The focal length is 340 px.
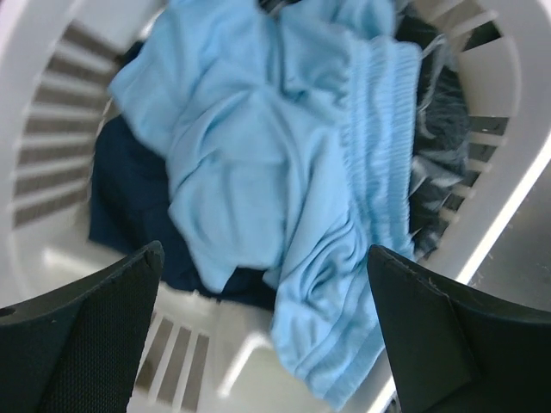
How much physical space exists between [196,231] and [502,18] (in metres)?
0.259

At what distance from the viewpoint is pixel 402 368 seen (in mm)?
113

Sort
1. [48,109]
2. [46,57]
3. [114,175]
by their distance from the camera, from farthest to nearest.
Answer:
[114,175]
[48,109]
[46,57]

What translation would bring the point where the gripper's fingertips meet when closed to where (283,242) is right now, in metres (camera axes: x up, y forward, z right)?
(-0.008, 0.117, 0.009)

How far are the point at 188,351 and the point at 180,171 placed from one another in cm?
19.5

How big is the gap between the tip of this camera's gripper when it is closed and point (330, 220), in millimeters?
116

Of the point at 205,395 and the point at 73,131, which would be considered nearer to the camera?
the point at 73,131

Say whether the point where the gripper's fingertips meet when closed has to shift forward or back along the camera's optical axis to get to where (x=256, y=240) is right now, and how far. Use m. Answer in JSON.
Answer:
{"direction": "forward", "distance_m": 0.112}

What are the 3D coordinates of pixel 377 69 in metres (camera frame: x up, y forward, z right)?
(0.094, 0.226, 0.068)

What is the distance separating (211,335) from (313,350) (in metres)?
0.149

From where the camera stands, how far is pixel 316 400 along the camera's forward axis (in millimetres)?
304

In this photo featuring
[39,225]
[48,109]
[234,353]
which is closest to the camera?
[48,109]

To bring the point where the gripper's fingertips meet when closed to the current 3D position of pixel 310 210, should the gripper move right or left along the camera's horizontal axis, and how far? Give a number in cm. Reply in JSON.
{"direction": "right", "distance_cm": 2.8}

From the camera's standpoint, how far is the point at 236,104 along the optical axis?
239 millimetres

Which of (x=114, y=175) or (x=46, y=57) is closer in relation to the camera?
(x=46, y=57)

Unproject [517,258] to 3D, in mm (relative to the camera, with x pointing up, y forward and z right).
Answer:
(-64, 425, 307)

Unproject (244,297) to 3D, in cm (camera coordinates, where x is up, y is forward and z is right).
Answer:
(-8.7, 33.2, -3.2)

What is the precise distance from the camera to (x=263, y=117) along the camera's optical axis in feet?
0.774

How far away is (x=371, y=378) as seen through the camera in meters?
0.269

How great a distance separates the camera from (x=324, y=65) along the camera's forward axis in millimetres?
236

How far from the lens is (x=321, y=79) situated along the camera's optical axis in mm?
240

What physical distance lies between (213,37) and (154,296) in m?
0.194

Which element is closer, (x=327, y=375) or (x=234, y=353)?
(x=327, y=375)

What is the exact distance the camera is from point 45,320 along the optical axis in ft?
0.228

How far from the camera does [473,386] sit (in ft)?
0.248

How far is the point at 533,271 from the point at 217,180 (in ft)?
1.409

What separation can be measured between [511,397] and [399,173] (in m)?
0.199
